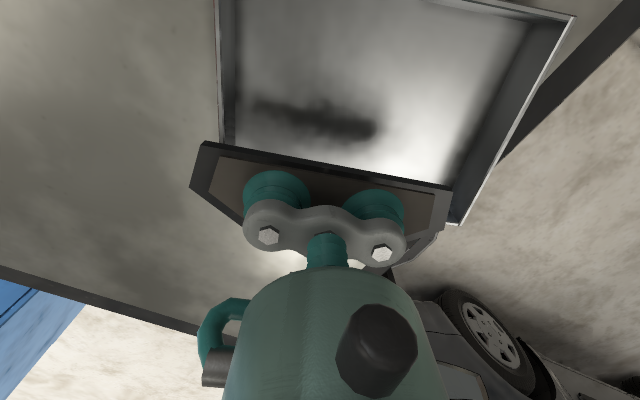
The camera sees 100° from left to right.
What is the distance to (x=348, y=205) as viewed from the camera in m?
0.131

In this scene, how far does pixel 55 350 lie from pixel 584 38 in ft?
10.355

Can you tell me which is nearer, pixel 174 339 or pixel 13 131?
pixel 13 131

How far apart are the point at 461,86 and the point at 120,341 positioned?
8.789ft

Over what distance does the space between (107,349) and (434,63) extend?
2837mm

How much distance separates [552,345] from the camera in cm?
210.6

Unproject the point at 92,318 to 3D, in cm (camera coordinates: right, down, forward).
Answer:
(-156.9, 81.7, 186.5)

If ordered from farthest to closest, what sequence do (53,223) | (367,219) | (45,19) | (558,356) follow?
(558,356) → (53,223) → (45,19) → (367,219)

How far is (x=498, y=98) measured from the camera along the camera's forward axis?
0.525ft

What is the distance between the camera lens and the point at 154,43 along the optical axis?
0.486 feet

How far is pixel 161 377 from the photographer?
7.583 ft

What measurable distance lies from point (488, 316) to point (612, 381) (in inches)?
80.14

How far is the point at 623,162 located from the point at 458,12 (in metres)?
1.767

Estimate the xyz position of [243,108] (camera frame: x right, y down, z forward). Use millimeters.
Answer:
(-46, -56, 164)

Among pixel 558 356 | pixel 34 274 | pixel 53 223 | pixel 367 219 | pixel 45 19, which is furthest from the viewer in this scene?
pixel 558 356

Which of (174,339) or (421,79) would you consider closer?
(421,79)

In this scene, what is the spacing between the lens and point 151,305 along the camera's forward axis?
268 millimetres

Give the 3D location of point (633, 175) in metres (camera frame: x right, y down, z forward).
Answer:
(1.517, -0.119, 1.309)

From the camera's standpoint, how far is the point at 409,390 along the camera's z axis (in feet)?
0.154

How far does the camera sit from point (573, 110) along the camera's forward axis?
113.9 centimetres

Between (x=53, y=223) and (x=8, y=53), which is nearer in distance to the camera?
(x=8, y=53)

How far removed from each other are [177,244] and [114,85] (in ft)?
0.406

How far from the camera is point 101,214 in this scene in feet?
0.685
